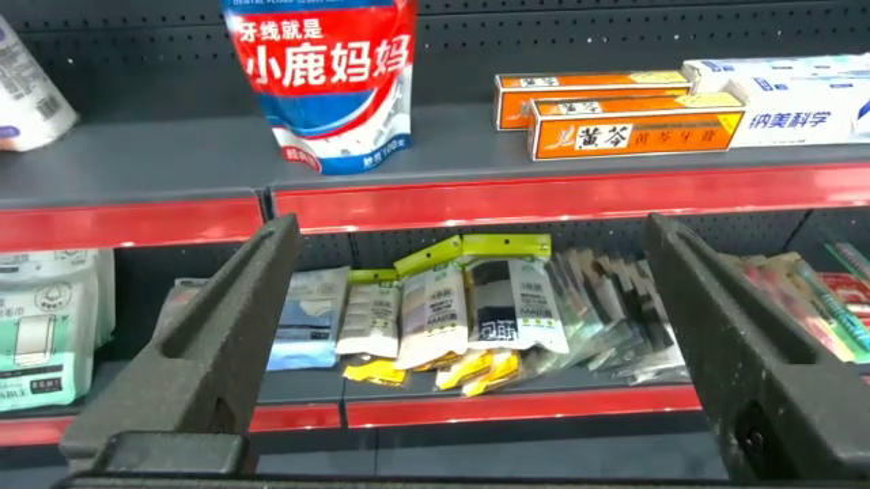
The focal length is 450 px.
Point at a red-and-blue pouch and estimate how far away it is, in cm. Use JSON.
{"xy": [324, 82], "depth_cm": 35.4}
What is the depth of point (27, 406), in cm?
68.8
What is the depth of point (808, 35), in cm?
62.2
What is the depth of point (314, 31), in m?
0.34
